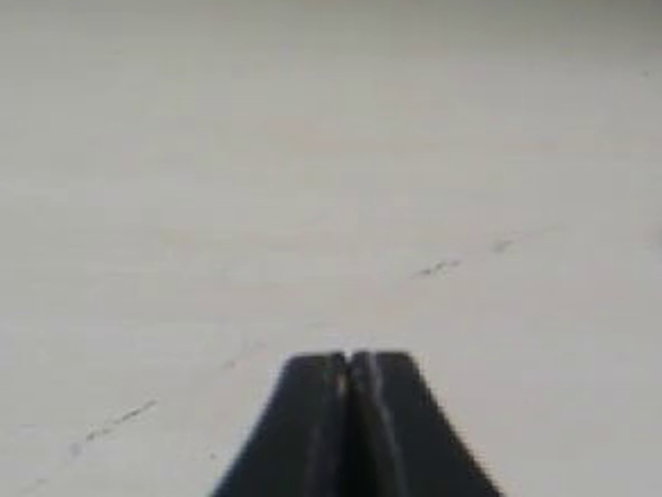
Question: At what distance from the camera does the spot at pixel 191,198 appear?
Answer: Its depth is about 42 cm.

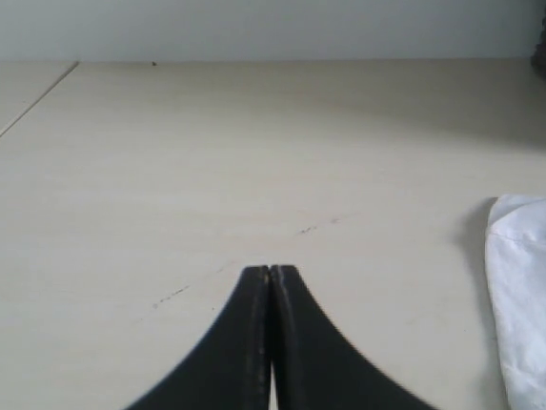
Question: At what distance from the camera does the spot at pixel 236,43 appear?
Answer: Its depth is about 66 cm.

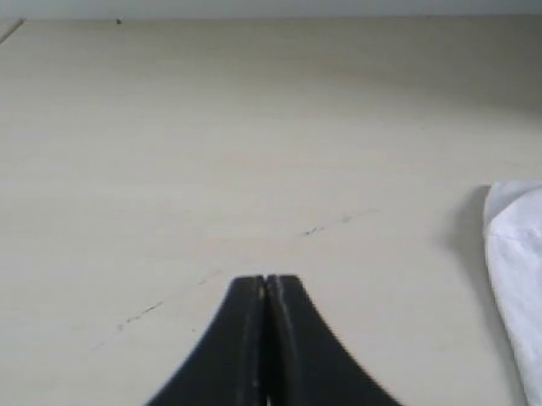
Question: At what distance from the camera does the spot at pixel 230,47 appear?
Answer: Its depth is about 60 cm.

